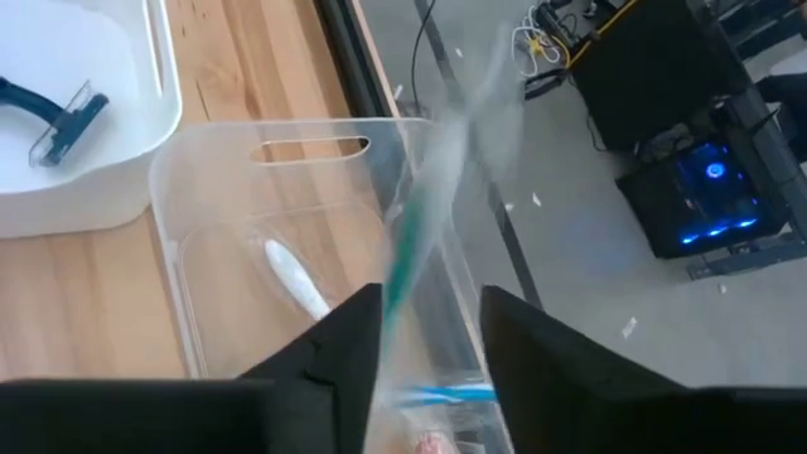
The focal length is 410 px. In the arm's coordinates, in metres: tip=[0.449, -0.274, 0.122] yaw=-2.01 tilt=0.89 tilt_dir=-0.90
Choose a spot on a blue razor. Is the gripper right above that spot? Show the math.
Blue razor: pixel (71, 119)
Spot straight below the gripper: (301, 351)
Offset right in the image ≈ -0.119 m
Offset up in the image ≈ 0.089 m
Image right, in the arm's axes = (cos(yaw), sin(yaw)) = (cos(-2.01), sin(-2.01)) = (-0.425, -0.905)
Image up, in the arm's axes = (-sin(yaw), cos(yaw)) = (0.905, -0.425)
Move = offset right * image right + offset up * image up = -0.119 * (-0.425, -0.905) + 0.089 * (0.905, -0.425) = (0.131, 0.070) m
Target = tip + move = (0.449, -0.274) + (0.131, 0.070) = (0.580, -0.204) m
Distance to move = sqrt(0.131^2 + 0.070^2) = 0.149 m
Lined up (within 0.02 m)? 0.149 >= 0.02, so no
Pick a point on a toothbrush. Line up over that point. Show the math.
Toothbrush: pixel (286, 266)
Spot straight below the gripper: (301, 351)
Offset right in the image ≈ -0.015 m
Offset up in the image ≈ 0.041 m
Image right, in the arm's axes = (cos(yaw), sin(yaw)) = (cos(-2.01), sin(-2.01)) = (-0.425, -0.905)
Image up, in the arm's axes = (-sin(yaw), cos(yaw)) = (0.905, -0.425)
Move = offset right * image right + offset up * image up = -0.015 * (-0.425, -0.905) + 0.041 * (0.905, -0.425) = (0.043, -0.004) m
Target = tip + move = (0.449, -0.274) + (0.043, -0.004) = (0.492, -0.278) m
Distance to move = sqrt(0.043^2 + (-0.004)^2) = 0.043 m
Already lined up (within 0.02 m)? 0.043 >= 0.02, so no
